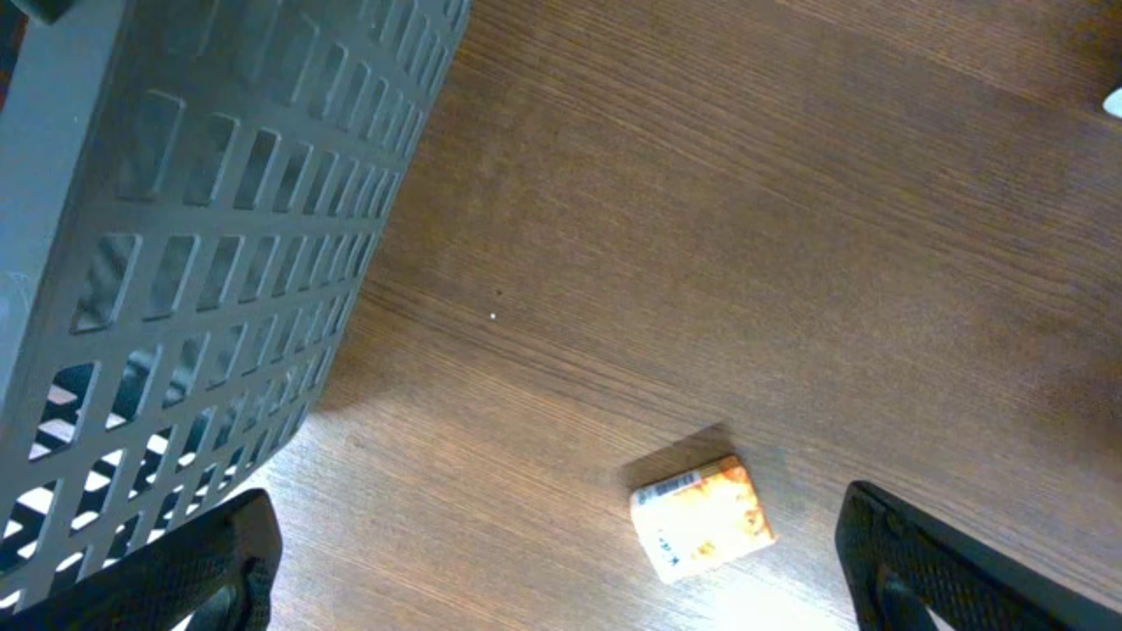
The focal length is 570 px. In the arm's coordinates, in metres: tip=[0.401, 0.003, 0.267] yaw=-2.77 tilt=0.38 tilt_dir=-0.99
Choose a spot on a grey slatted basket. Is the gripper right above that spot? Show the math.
Grey slatted basket: at (213, 120)
Going straight down, the gripper lands at: (597, 335)
Offset right in the picture ~ -0.098 m
Offset up in the picture ~ 0.081 m
Picture right, in the arm's axes = (cos(yaw), sin(yaw)) = (cos(-2.77), sin(-2.77)) = (-0.932, -0.363)
Picture up, in the arm's axes = (-sin(yaw), cos(yaw)) = (0.363, -0.932)
Move = offset right * picture right + offset up * picture up = -0.098 * (-0.932, -0.363) + 0.081 * (0.363, -0.932) = (0.121, -0.040) m
Goal = tip + move = (0.401, 0.003) + (0.121, -0.040) = (0.522, -0.037) m
Distance to move = sqrt(0.121**2 + (-0.040)**2) = 0.127 m
Lined up (within 0.02 m)? 0.127 >= 0.02, so no
